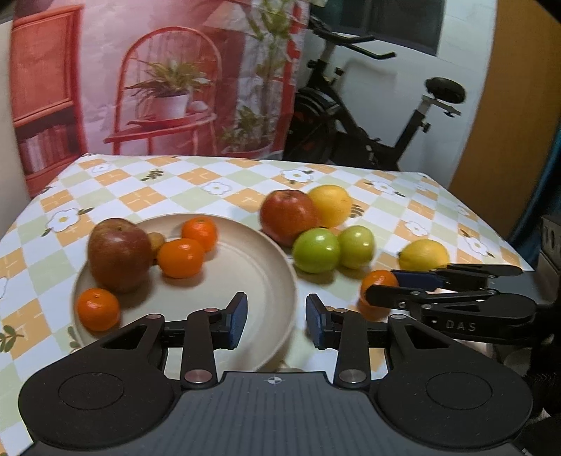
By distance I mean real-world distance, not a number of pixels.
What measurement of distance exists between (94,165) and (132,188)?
0.16 m

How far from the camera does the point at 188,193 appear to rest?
370mm

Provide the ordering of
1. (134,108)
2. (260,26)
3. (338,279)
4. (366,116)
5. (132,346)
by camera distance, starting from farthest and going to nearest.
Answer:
(366,116), (260,26), (134,108), (338,279), (132,346)

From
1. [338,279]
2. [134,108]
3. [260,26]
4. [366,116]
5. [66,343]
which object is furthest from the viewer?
[366,116]

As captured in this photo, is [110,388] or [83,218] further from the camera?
[83,218]

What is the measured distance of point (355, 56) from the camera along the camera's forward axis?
4.128 feet

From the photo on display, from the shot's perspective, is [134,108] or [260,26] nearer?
[134,108]

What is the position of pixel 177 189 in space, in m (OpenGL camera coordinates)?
(-0.147, 0.073, -0.375)

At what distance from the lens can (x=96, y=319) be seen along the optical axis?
15.7 cm

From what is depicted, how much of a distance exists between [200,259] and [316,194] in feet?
0.55

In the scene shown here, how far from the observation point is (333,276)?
274mm

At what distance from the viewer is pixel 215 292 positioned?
0.752 feet

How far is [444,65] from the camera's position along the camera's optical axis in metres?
0.96

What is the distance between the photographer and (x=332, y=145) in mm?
1356

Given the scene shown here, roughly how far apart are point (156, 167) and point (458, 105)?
1458 millimetres

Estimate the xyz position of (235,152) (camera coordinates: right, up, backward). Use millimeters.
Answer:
(-181, 385, -1146)

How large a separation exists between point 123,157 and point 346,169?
0.47m

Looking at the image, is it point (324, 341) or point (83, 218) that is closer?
point (324, 341)

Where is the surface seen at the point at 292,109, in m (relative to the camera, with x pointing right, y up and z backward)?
(0.100, 0.715, -1.353)

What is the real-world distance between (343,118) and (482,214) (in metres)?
0.84

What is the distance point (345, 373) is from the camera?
6.1 cm

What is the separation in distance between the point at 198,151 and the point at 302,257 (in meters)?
0.87

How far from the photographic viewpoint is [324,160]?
1423 mm
